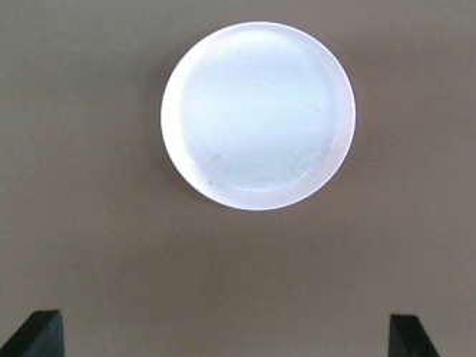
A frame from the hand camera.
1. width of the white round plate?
About 18.4 cm.
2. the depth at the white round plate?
About 54.2 cm.
